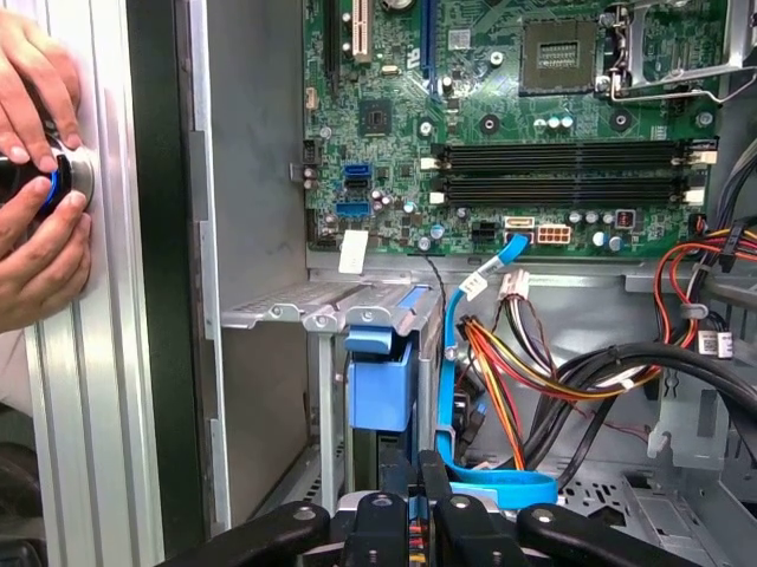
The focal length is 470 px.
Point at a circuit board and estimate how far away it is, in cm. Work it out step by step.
Position in the image: (505, 71)
Edges: (305, 129), (715, 129)
Size in the image = 715 − 305 = 410 px
True size ≈ 24.8 cm
Distance from the camera = focal length × true size / size in the image = 470 × 24.8 / 410 = 28.4 cm
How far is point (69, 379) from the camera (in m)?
0.408
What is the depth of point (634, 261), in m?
0.293
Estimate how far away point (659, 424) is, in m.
0.253
